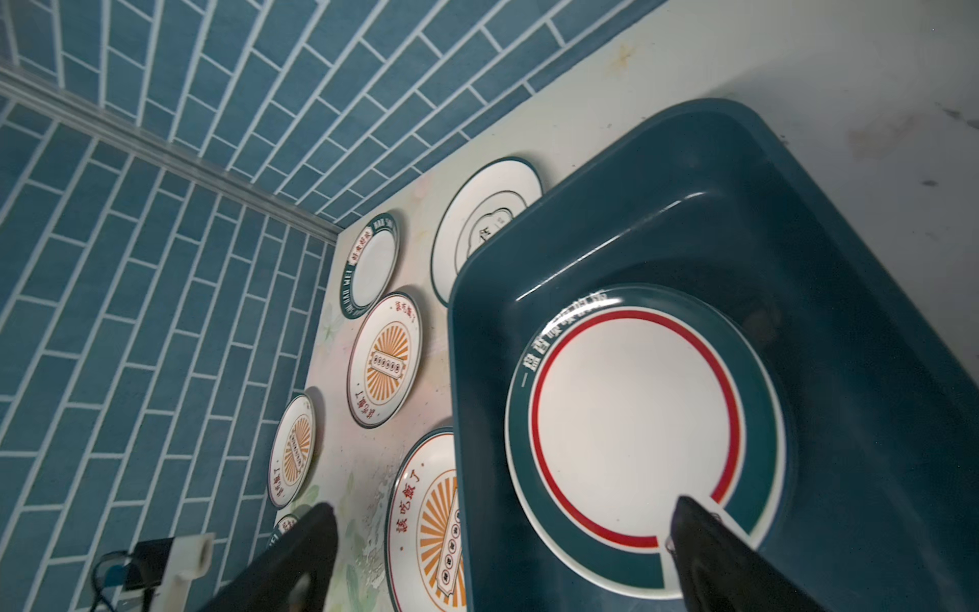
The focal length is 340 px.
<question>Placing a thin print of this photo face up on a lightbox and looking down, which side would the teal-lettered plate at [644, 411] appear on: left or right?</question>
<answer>Right.</answer>
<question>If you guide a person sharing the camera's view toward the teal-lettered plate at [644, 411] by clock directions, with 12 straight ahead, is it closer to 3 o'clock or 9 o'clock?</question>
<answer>3 o'clock.</answer>
